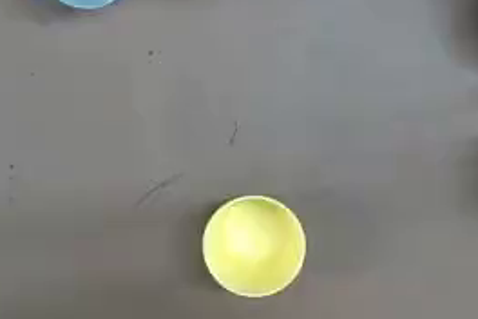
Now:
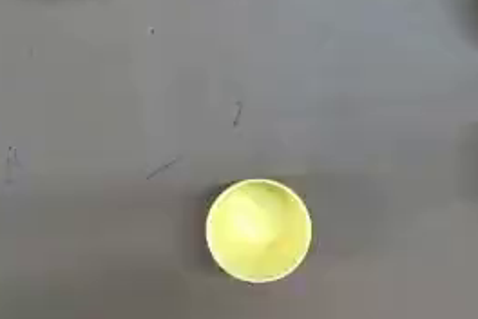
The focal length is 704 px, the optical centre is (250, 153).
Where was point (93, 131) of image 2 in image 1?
[93, 150]
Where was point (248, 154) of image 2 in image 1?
[245, 172]
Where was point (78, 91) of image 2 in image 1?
[79, 111]
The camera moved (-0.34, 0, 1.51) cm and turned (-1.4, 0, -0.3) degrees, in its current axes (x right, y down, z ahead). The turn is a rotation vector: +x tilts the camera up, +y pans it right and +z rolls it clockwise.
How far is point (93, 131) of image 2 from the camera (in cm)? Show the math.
In image 1: (93, 150)
Lens distortion: small
With the camera's turn undone = (93, 150) rotated by (1.4, 0, 0.3) degrees = (93, 132)
Disparity in y = 132 - 131 = 1 px, too small to triangulate
Estimated depth ~ 58.6 cm
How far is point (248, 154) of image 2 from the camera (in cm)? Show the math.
In image 1: (245, 172)
Lens distortion: small
With the camera's turn undone = (245, 172) rotated by (1.4, 0, 0.3) degrees = (245, 155)
Disparity in x = 245 - 248 = -3 px, too small to triangulate
Estimated depth ~ 58.5 cm
